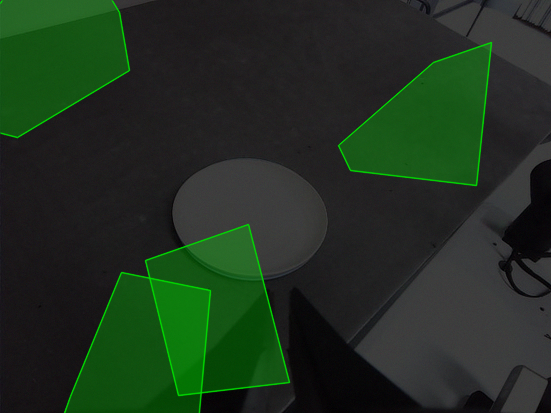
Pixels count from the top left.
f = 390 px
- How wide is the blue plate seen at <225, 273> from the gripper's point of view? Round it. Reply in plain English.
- From the image, the width of the blue plate seen at <225, 273> is estimated at 8 inches.
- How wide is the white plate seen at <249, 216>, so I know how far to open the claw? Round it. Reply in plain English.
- For the white plate seen at <249, 216>, the width is 8 inches.
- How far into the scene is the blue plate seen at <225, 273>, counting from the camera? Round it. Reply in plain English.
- Relative to the camera, the blue plate seen at <225, 273> sits at a depth of 19 inches.
